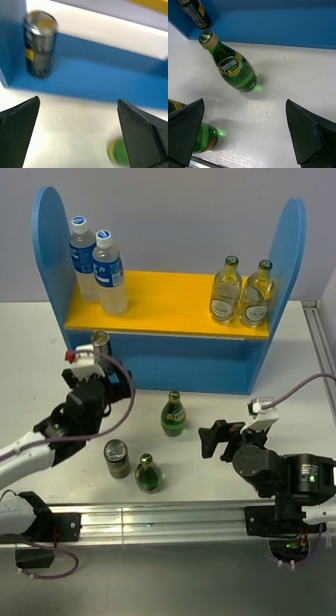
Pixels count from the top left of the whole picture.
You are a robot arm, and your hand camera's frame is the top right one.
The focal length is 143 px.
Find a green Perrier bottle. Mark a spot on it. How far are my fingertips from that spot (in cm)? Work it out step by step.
Where the fingertips would meet: pixel (244, 104), depth ≈ 14.9 cm
Green Perrier bottle: pixel (235, 70), depth ≈ 27.5 cm
Ahead = object depth − fingertip depth = 27.5 − 14.9 = 12.6 cm
Right of the fingertips ≈ -2.2 cm
Down from the fingertips ≈ -4.8 cm
Distance = √(ahead² + right² + down²) = √(12.6² + (-2.2)² + (-4.8)²) = 13.7 cm
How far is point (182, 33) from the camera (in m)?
0.490
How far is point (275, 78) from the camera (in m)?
0.358
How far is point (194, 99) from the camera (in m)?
0.417
